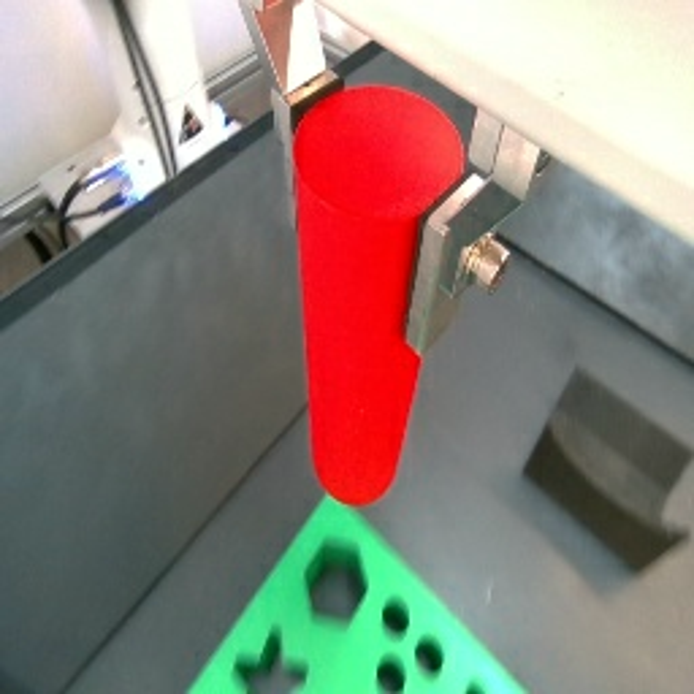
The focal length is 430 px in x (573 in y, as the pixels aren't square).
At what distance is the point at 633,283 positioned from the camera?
0.518 meters

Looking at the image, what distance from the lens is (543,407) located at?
476 mm

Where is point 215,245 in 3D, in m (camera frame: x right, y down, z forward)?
(-0.122, -0.078, 0.420)

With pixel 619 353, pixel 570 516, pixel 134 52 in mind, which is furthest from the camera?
pixel 619 353

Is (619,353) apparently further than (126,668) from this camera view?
Yes

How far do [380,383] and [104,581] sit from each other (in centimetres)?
33.4

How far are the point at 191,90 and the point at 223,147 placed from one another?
0.428 ft

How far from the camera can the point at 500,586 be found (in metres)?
0.388

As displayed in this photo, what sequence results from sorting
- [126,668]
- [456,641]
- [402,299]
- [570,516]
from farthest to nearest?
1. [570,516]
2. [126,668]
3. [456,641]
4. [402,299]

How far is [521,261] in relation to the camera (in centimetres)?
58.6

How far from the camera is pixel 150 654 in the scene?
369mm

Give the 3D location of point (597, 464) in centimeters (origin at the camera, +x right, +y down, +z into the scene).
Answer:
(26.7, 8.9, 43.4)

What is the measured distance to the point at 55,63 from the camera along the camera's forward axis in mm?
687

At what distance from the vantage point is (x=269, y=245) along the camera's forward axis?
1.481 feet

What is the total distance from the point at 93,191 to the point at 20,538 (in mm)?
401

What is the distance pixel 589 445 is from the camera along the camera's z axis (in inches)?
17.53

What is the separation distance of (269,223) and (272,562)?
0.257 m

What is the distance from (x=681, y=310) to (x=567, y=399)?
173mm

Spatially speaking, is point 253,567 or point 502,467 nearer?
point 253,567

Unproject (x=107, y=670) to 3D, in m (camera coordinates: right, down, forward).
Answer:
(-0.200, 0.208, 0.363)

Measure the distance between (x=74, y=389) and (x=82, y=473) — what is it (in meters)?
0.054

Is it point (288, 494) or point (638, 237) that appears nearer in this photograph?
point (288, 494)

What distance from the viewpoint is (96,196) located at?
0.600m
